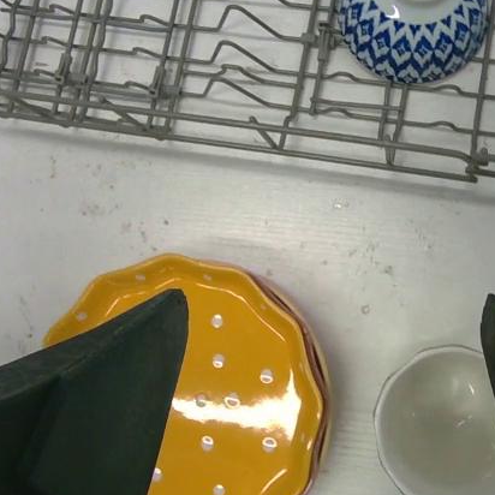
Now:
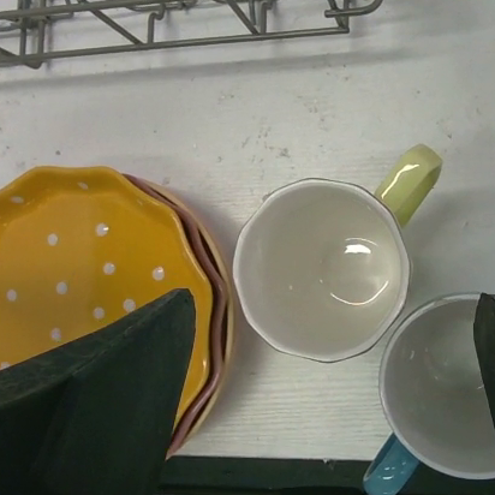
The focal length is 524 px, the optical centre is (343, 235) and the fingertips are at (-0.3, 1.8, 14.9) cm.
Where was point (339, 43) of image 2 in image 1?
[458, 182]
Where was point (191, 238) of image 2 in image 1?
[305, 348]
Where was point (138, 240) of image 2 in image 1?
[251, 339]
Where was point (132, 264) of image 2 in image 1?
[242, 362]
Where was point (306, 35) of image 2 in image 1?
[433, 175]
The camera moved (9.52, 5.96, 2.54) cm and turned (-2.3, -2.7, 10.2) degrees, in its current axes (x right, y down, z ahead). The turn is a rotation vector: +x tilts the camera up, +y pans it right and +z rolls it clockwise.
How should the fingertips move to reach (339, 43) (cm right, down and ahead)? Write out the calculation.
Same point in image 1: (458, 182)
Lens distortion: small
Corrected for the turn = (458, 182) rotated by (2.3, 2.7, -10.2) degrees = (471, 138)
Parallax in x = 471 − 339 = 132 px
Pixels from centre = 471 − 343 = 128 px
Depth = (focal length × move right − pixels from centre × move ahead) ÷ parallax = (524 × 9.52 − 128 × 2.54) ÷ 132 = (4988.48 − 325.12) ÷ 132 = 4663.36 ÷ 132 = 35.3 cm
Right of the camera = (x − centre x) × depth ÷ focal length = (339 − 343) × 35.3 ÷ 524 = -0.3 cm
Down from the camera = (y − centre y) × depth ÷ focal length = (43 − 235) × 35.3 ÷ 524 = -12.9 cm
Offset = (right, down, depth) − fingertips = (-0.3, -12.9, 35.3) − (-0.3, 1.8, 14.9) = (0.0, -14.7, 20.4) cm
Between the fingers? no
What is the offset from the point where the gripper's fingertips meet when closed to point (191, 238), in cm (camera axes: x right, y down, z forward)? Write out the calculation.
Same point in image 1: (305, 348)
Lens distortion: small
Corrected for the turn = (305, 348) rotated by (2.3, 2.7, -10.2) degrees = (348, 329)
Parallax in x = 348 − 191 = 157 px
Pixels from centre = 348 − 343 = 5 px
Depth = (focal length × move right − pixels from centre × move ahead) ÷ parallax = (524 × 9.52 − 5 × 2.54) ÷ 157 = (4988.48 − 12.7) ÷ 157 = 4975.78 ÷ 157 = 31.7 cm
Right of the camera = (x − centre x) × depth ÷ focal length = (191 − 343) × 31.7 ÷ 524 = -9.2 cm
Down from the camera = (y − centre y) × depth ÷ focal length = (238 − 235) × 31.7 ÷ 524 = 0.2 cm
Offset = (right, down, depth) − fingertips = (-9.2, 0.2, 31.7) − (-0.3, 1.8, 14.9) = (-8.9, -1.6, 16.8) cm
Between the fingers? no
